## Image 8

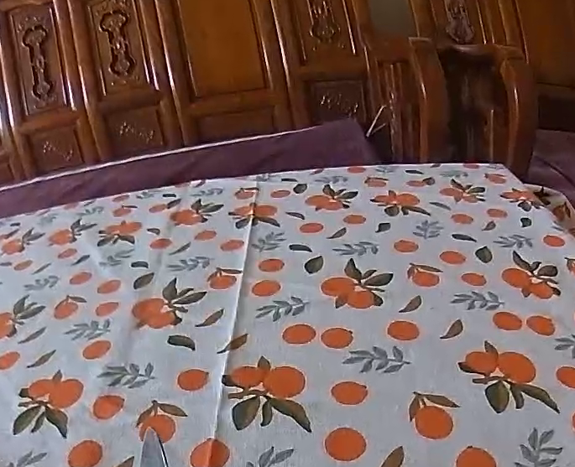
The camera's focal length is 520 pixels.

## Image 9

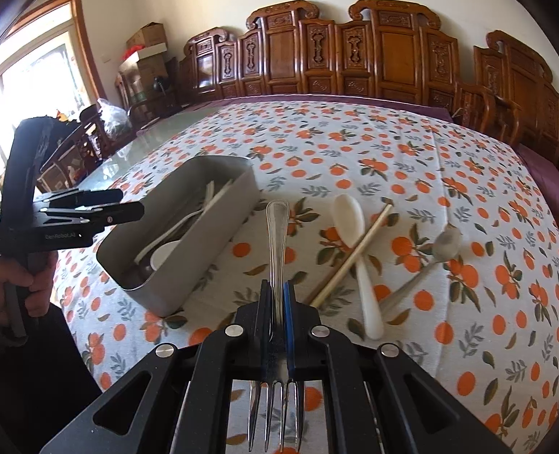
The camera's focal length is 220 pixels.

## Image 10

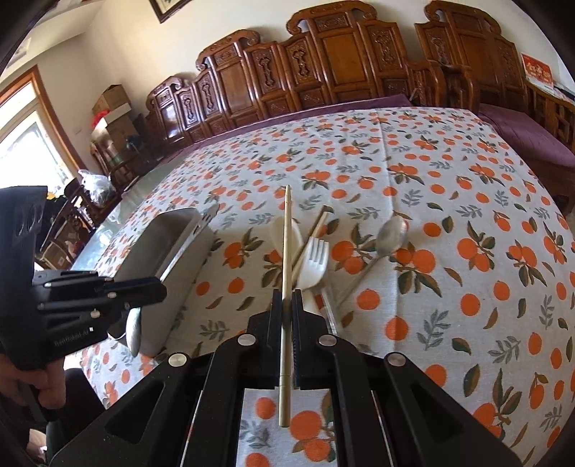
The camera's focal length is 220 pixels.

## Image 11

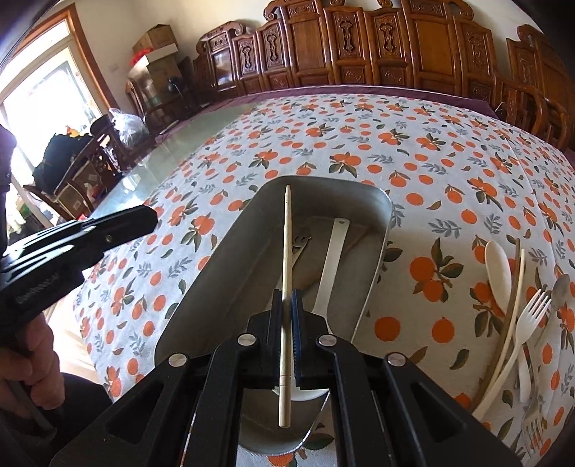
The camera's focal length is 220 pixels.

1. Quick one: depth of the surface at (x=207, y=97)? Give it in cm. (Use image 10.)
127.8
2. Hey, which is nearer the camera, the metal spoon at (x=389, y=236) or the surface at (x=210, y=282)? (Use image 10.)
metal spoon at (x=389, y=236)
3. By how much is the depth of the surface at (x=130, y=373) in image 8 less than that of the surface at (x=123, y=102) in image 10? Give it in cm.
109.2
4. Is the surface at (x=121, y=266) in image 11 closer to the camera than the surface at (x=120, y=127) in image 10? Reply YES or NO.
YES
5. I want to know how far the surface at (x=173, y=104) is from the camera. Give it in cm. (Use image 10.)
138.5
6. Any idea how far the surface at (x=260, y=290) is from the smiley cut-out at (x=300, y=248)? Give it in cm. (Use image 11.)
5.7
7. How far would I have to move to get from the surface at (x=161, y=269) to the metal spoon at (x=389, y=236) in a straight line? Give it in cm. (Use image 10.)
24.8
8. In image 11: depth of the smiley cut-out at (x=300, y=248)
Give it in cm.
21.8
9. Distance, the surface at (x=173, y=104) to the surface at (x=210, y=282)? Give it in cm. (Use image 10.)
183.5
